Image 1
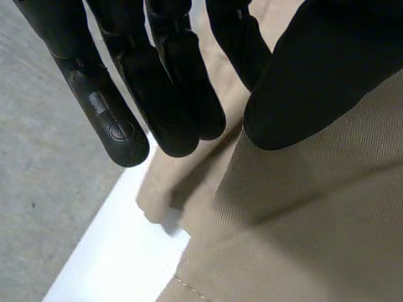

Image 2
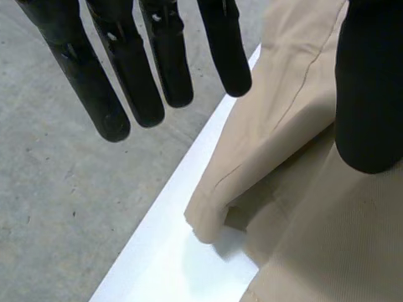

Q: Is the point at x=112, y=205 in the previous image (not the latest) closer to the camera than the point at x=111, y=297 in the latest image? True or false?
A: False.
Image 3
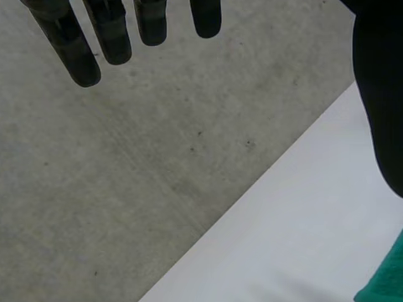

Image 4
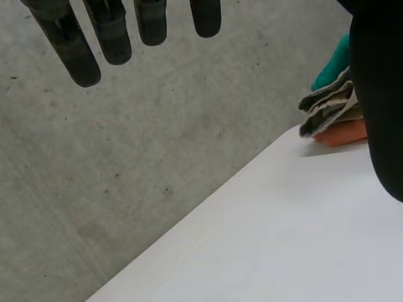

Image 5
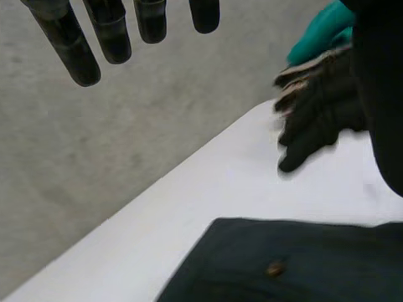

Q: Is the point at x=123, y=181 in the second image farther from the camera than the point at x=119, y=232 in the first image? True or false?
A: True.
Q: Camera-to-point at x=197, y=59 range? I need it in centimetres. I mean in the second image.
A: 59.6 cm.
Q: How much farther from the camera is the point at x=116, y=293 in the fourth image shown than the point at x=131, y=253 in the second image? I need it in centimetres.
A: 8.7 cm.
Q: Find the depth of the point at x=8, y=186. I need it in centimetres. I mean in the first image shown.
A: 54.8 cm.
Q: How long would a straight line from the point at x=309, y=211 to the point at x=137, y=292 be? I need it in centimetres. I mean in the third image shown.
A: 39.7 cm.
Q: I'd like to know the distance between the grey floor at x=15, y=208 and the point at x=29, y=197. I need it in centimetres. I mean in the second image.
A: 2.5 cm.
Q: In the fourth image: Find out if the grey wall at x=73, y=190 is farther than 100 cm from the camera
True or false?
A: False.
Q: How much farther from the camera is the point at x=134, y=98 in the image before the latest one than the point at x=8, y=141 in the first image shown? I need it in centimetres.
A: 19.1 cm.
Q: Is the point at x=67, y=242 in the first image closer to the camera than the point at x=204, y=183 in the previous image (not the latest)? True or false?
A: True.
